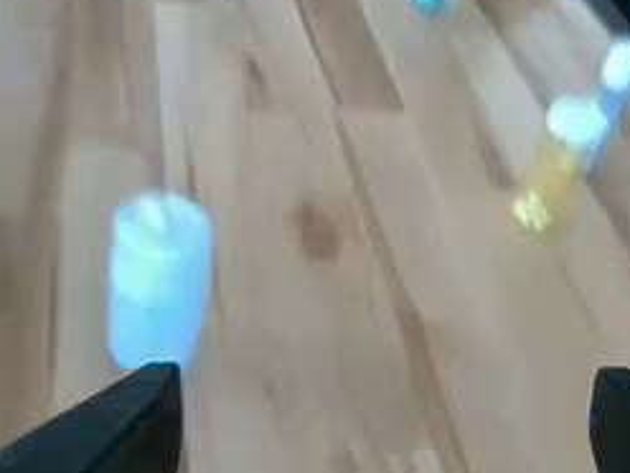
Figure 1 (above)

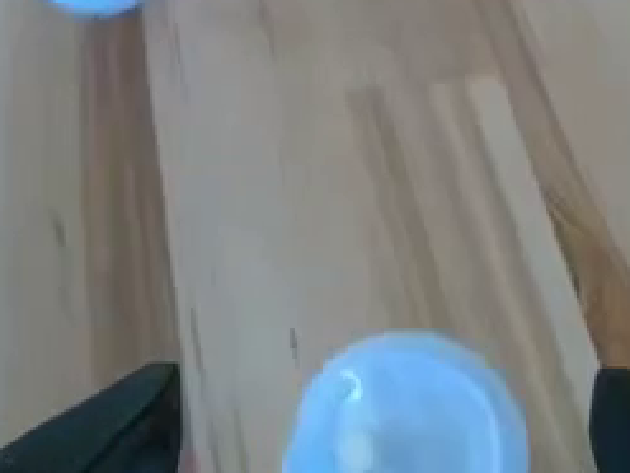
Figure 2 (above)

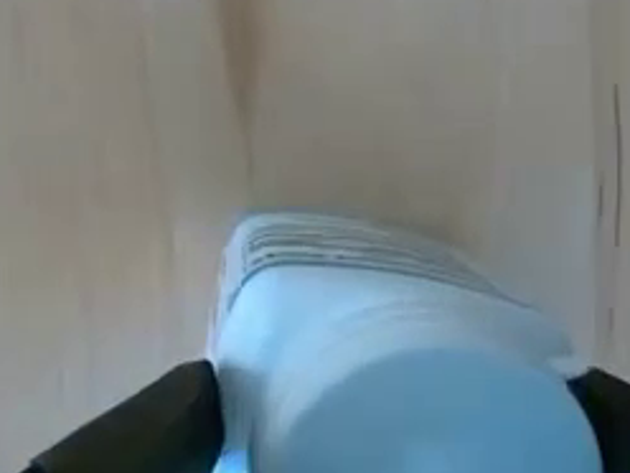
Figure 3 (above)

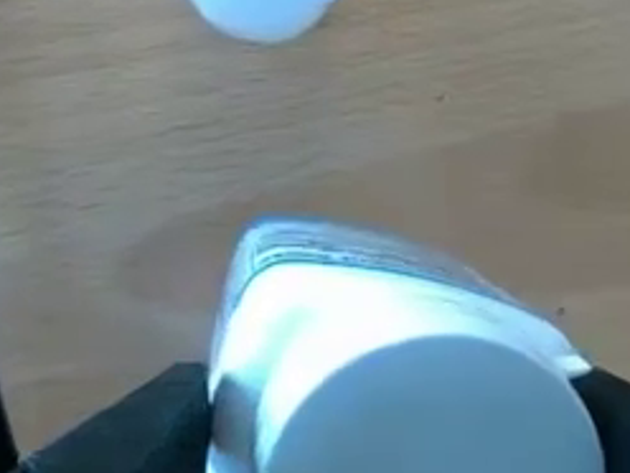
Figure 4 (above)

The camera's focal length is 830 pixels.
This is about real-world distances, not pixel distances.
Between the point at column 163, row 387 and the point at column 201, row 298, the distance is 0.077 metres.
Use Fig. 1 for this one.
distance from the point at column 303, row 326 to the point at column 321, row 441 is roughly 0.053 metres
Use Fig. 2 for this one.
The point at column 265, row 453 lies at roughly 0.167 metres from the camera.
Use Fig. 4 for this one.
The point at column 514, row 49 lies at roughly 0.186 metres from the camera.
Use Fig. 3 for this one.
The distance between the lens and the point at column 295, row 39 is 0.161 metres.
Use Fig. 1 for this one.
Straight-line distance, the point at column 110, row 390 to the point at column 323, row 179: 0.309 metres.
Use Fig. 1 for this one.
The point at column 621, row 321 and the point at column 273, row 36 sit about 0.257 metres from each other.
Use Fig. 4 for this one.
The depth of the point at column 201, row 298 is 0.172 metres.
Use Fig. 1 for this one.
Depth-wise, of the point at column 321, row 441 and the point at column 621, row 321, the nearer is the point at column 321, row 441.
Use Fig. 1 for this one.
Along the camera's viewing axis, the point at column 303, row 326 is 0.328 metres out.
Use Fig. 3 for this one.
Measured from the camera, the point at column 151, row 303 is 0.167 metres away.
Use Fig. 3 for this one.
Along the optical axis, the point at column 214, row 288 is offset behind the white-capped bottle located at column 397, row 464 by 0.085 metres.
